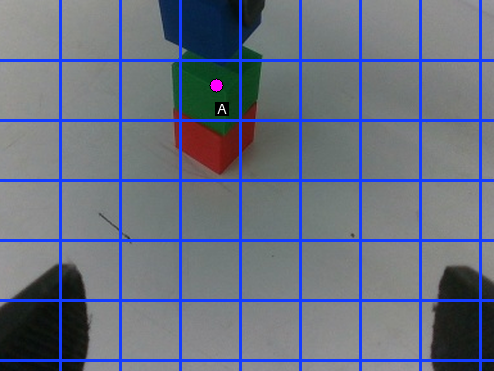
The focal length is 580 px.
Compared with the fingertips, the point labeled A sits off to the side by 0.020 metres to the left.
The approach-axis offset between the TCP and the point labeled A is 0.304 metres.
